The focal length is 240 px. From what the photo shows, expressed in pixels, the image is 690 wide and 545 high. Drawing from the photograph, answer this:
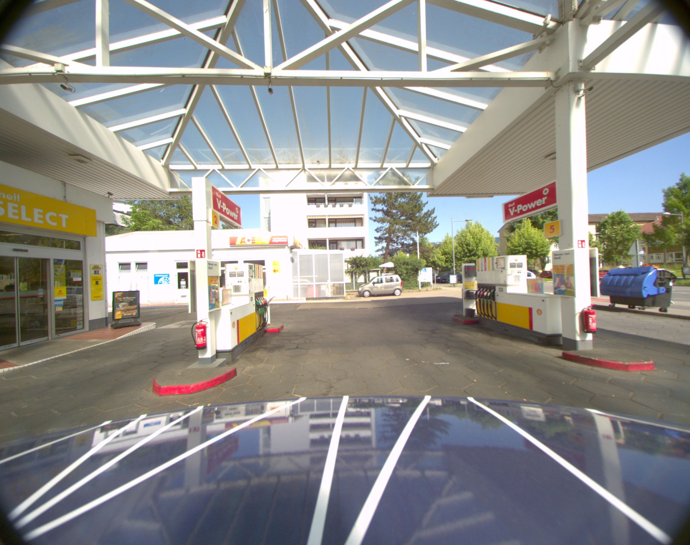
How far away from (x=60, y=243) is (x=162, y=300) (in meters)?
10.5

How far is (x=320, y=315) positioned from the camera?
1092 centimetres

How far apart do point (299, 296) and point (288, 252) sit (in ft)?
9.95

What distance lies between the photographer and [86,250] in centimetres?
728

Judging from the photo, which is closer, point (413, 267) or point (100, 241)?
point (100, 241)

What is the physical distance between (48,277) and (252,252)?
10.0 meters

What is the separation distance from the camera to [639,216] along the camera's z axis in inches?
2472

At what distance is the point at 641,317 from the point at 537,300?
5904mm

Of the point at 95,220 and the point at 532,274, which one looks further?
the point at 95,220

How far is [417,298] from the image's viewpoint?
16508mm

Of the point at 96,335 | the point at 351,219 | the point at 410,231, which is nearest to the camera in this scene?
the point at 96,335

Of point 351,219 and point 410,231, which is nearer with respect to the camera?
point 410,231

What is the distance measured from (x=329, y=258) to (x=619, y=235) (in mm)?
60064

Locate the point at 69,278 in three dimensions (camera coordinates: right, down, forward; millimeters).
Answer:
(-8307, 93, 7270)

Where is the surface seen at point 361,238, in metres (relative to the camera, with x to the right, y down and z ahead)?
(1.81, -4.43, 28.87)

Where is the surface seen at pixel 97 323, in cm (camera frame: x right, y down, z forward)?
(-772, 150, 750)

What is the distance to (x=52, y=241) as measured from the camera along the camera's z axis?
6.39 m

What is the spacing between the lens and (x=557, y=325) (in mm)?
4784

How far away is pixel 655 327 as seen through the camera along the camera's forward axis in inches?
262

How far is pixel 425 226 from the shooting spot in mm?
26692

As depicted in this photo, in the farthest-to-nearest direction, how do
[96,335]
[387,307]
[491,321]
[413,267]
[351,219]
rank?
[351,219]
[413,267]
[387,307]
[96,335]
[491,321]

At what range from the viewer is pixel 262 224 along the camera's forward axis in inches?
1264

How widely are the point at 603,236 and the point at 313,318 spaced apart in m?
65.6
